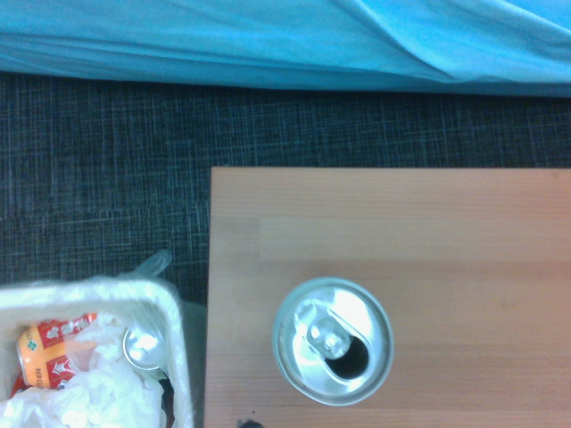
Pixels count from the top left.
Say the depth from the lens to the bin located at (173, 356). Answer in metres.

0.459 metres

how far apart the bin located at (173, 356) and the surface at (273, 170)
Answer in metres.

0.185 metres

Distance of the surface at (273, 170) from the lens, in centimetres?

40.1 centimetres

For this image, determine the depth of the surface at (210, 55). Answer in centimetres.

63.7 centimetres

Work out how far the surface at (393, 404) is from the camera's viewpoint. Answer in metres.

0.378 metres

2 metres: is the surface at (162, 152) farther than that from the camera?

No

